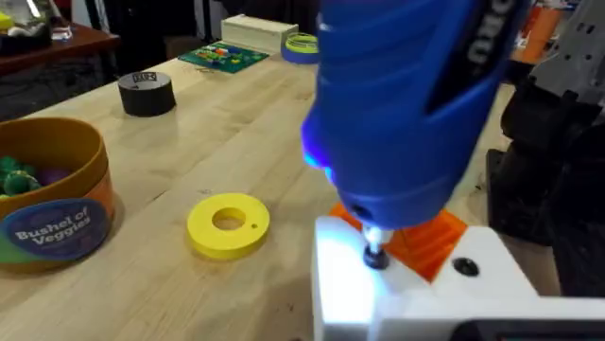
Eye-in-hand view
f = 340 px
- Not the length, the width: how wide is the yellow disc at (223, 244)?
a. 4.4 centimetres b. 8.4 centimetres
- b. 8.4 centimetres
